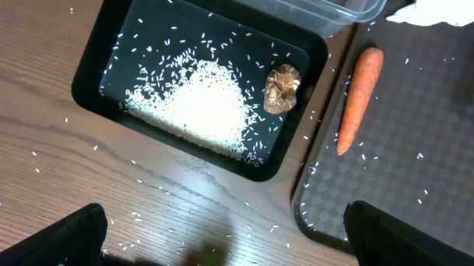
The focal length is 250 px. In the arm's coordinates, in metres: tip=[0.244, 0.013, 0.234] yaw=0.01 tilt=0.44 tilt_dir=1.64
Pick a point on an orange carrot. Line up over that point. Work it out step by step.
Orange carrot: at (370, 62)
Going straight down, the gripper lands at: (230, 148)
Gap right in the picture ≈ 0.167 m
Gap up in the picture ≈ 0.108 m
Picture right, in the arm's axes = (cos(yaw), sin(yaw)) = (cos(0.01), sin(0.01)) = (1.000, 0.010)
Picture up, in the arm's axes = (-sin(yaw), cos(yaw)) = (-0.010, 1.000)
Move = gap right × picture right + gap up × picture up = 0.167 × (1.000, 0.010) + 0.108 × (-0.010, 1.000) = (0.166, 0.110) m
New position = tip + move = (0.244, 0.013) + (0.166, 0.110) = (0.410, 0.123) m
Distance to move = √(0.166² + 0.110²) = 0.199 m
Lined up before the move (within 0.02 m)? 0.199 ≥ 0.02, so no
